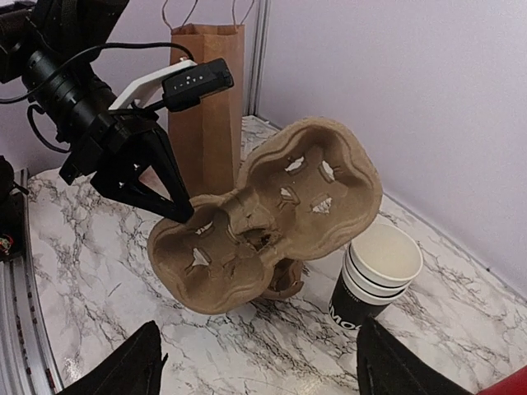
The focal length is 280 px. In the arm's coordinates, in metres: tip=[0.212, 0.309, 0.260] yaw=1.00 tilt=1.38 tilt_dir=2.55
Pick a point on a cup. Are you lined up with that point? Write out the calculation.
Cup: at (381, 262)
Spot straight below the gripper: below the picture
Offset right in the picture ≈ 0.141 m
Offset up in the picture ≈ 0.132 m
Picture right, in the arm's axes = (cos(yaw), sin(yaw)) = (cos(1.00), sin(1.00)) = (0.540, 0.841)
Picture up, in the arm's axes = (-sin(yaw), cos(yaw)) = (-0.841, 0.540)
Move = offset right * picture right + offset up * picture up = 0.141 * (0.540, 0.841) + 0.132 * (-0.841, 0.540) = (-0.035, 0.190) m
New position = tip + move = (0.212, 0.309) + (-0.035, 0.190) = (0.177, 0.499) m
Length of the move = sqrt((-0.035)^2 + 0.190^2) = 0.193 m
Lined up (within 0.02 m)? 0.193 >= 0.02, so no
